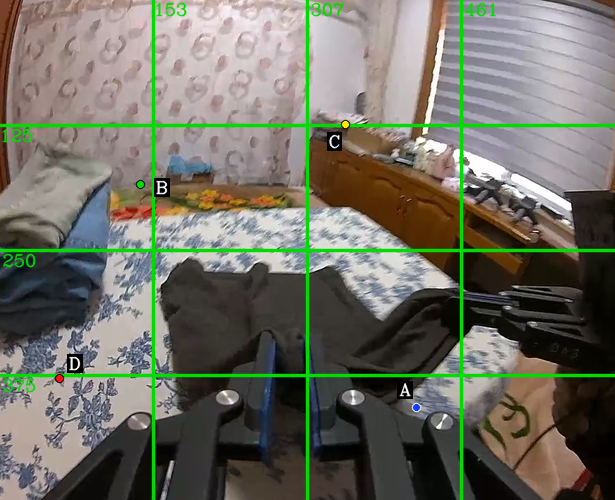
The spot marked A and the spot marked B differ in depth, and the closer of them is the spot marked A.
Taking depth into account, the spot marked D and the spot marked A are 0.33 metres apart.
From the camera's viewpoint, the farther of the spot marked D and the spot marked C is the spot marked C.
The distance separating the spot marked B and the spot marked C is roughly 1.59 metres.
